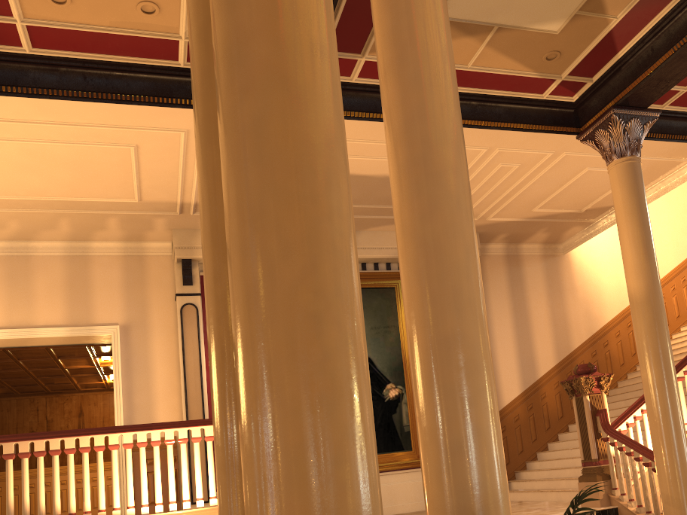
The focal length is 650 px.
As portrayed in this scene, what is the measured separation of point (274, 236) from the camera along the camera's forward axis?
5.48 feet

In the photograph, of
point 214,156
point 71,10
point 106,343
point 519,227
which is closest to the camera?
point 214,156

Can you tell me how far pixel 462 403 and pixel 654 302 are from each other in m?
5.23

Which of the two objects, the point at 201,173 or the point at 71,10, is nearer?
the point at 201,173

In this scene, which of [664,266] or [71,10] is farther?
[664,266]

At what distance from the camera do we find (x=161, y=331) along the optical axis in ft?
34.7

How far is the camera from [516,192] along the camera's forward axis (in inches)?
411

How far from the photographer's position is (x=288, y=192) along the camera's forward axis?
5.59 feet

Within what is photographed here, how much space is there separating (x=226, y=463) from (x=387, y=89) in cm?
176

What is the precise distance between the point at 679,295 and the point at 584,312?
95.6 inches

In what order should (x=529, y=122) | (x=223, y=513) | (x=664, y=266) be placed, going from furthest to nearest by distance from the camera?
(x=664, y=266), (x=529, y=122), (x=223, y=513)

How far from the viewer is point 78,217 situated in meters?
9.83

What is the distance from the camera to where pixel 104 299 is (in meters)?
10.5

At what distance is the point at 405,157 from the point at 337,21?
12.1 ft

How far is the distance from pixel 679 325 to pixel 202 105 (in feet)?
43.1

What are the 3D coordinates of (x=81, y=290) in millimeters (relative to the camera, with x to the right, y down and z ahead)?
(-4047, 534, 10483)

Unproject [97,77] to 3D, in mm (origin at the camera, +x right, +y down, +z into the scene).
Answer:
(-2259, -1604, 6522)

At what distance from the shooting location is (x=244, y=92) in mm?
1815

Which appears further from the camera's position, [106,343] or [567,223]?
[567,223]

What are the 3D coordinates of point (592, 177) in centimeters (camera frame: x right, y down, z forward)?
(379, -121, 1018)

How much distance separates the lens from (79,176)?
8711 mm

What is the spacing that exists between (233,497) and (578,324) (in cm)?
1158

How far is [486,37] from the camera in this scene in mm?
6623
